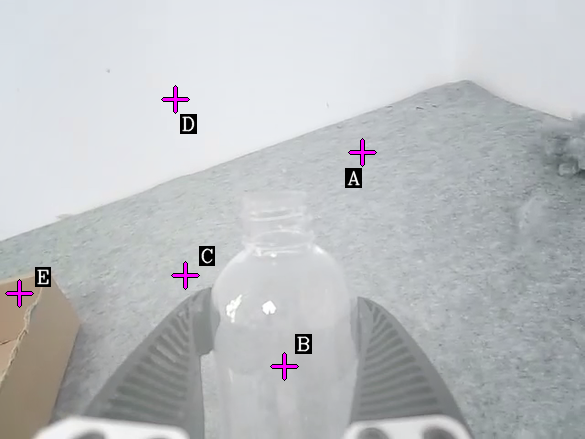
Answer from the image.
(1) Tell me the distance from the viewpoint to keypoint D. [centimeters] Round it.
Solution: Approximately 43 centimeters
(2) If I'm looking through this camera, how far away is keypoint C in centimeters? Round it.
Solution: Approximately 33 centimeters
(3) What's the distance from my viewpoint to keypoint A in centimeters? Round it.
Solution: Approximately 43 centimeters
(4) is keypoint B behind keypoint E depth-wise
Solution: No
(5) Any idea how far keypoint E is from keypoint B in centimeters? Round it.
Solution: Approximately 27 centimeters
